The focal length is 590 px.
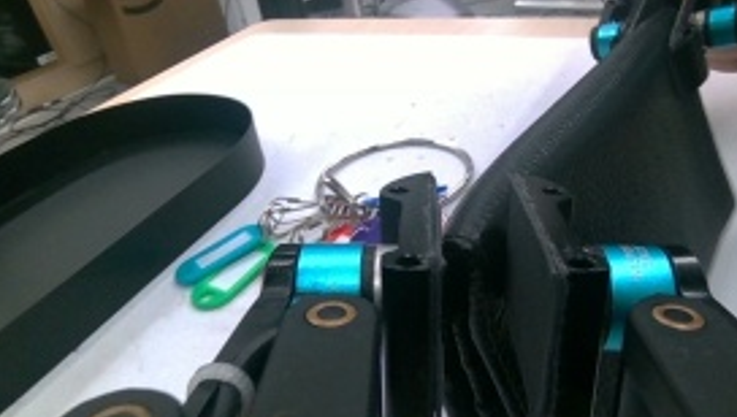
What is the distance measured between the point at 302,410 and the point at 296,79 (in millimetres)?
472

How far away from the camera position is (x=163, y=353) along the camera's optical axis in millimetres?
251

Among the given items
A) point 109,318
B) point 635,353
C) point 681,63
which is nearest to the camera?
point 635,353

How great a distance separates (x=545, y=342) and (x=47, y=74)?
9.259 ft

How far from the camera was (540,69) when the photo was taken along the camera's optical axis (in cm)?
44.0

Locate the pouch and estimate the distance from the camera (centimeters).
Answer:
(629, 139), 17.5 centimeters

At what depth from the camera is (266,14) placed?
1407 mm

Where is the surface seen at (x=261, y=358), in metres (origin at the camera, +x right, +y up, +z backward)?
(-0.013, -0.019, -0.073)

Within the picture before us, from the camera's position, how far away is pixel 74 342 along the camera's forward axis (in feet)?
0.862

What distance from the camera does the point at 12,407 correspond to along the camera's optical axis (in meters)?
0.241

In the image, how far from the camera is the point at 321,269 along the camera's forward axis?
0.295 ft

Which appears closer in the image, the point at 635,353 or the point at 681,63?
the point at 635,353

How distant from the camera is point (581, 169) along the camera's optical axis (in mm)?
149

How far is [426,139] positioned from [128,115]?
0.213 metres

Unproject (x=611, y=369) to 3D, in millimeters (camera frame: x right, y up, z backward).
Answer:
(33, -22, -78)

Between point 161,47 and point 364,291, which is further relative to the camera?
point 161,47

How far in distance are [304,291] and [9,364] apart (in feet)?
0.670

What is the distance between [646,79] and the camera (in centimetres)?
19.0
